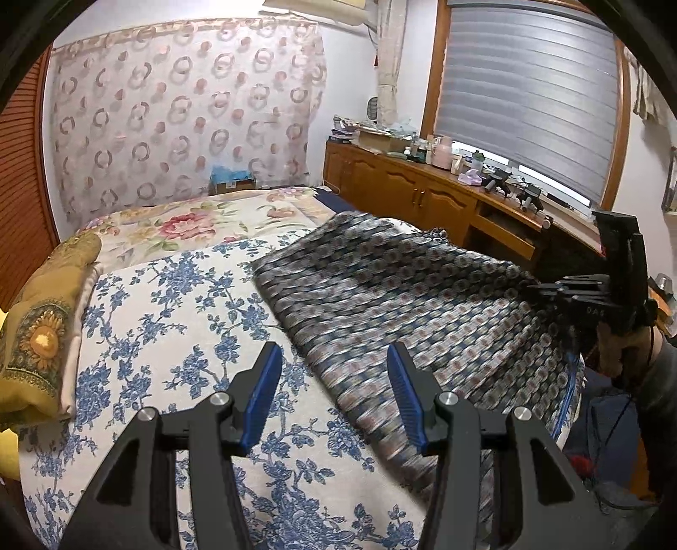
| the surface at (331, 434) distance from viewpoint | 165 millimeters |
| the surface at (238, 288)/the surface at (542, 151) closer to camera | The surface at (238, 288) |
| range offset the surface at (329, 82) behind the surface at (425, 192) | 356 millimeters |
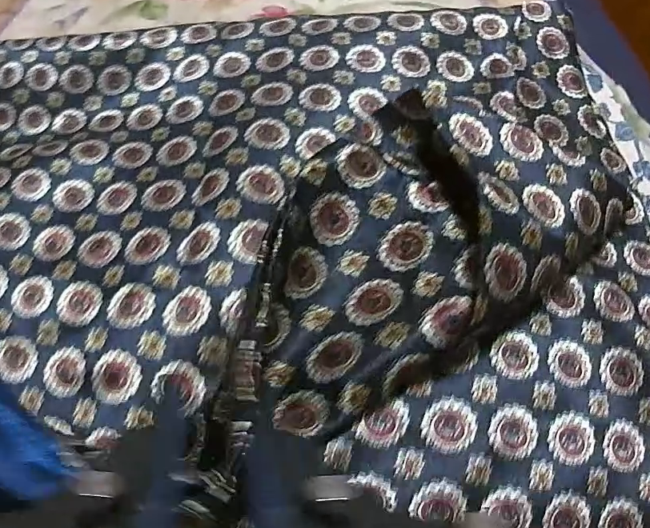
| the surface at (371, 195) distance from viewpoint | 171 millimeters |
| the surface at (376, 347)/the surface at (278, 29) closer to camera | The surface at (376, 347) |
| range offset the surface at (249, 33) behind the surface at (582, 263) | 60 millimeters |
